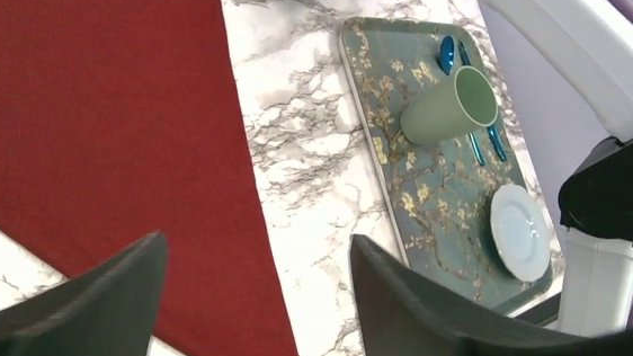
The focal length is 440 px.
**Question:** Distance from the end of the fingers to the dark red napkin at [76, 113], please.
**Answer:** The fingertips are 32cm from the dark red napkin at [76, 113].

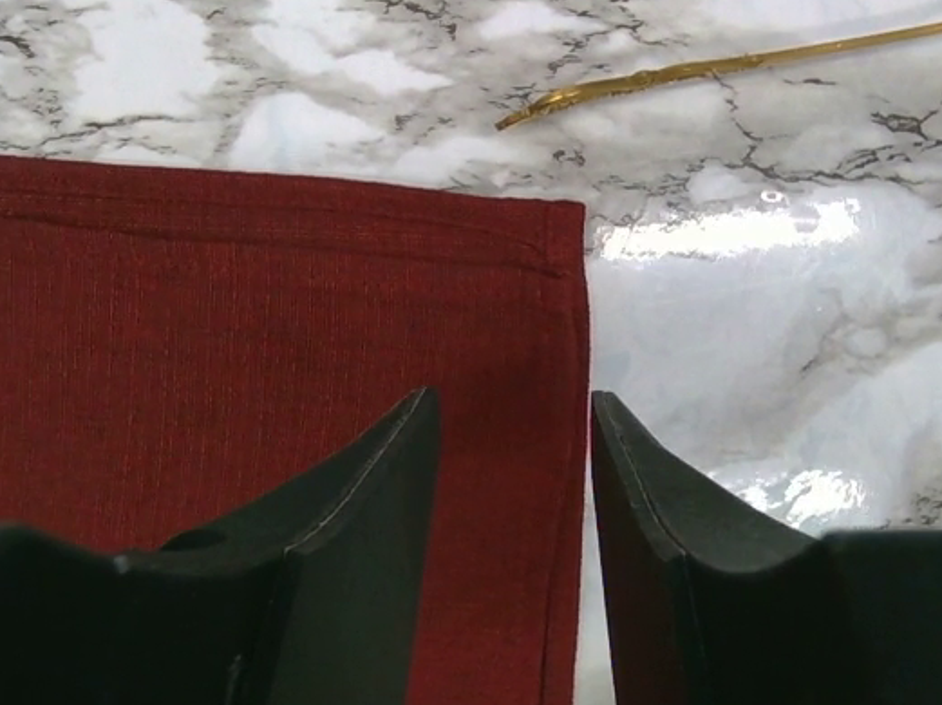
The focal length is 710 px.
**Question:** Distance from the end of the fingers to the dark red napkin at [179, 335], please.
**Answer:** The fingertips are 9cm from the dark red napkin at [179, 335].

